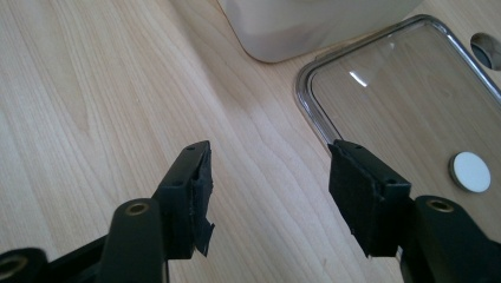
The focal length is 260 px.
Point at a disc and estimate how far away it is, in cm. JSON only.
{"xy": [470, 172], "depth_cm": 22.0}
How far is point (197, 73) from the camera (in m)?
0.201
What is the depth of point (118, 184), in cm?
16.6
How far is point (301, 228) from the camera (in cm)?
18.2
